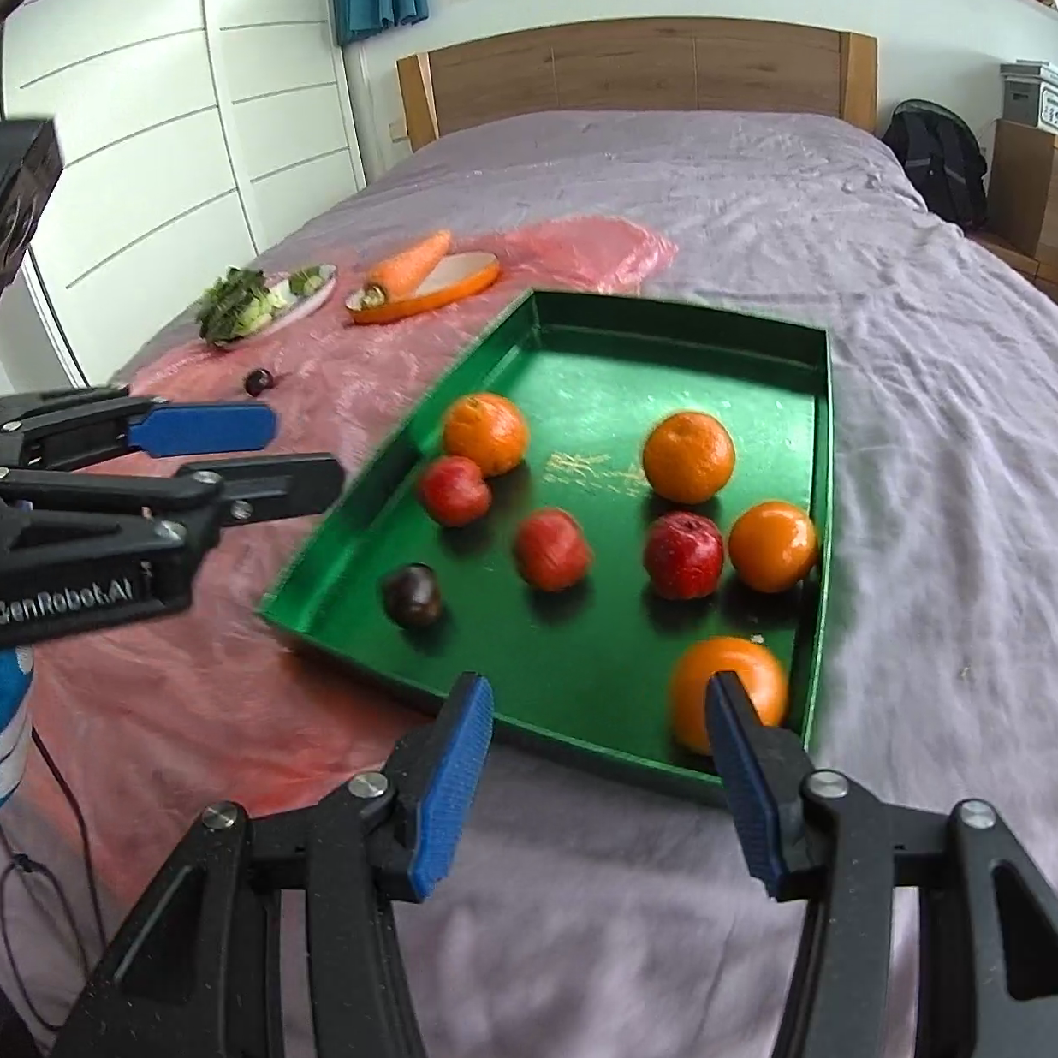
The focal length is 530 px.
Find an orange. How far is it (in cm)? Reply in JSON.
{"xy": [772, 546], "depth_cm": 19.9}
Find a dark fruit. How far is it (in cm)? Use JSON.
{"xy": [681, 557], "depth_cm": 19.9}
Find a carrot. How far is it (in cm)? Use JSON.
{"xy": [406, 271], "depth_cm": 46.6}
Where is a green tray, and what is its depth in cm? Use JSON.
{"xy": [577, 666], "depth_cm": 20.1}
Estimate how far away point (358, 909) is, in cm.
5.0
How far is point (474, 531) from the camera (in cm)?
25.0
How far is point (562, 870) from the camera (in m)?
0.146
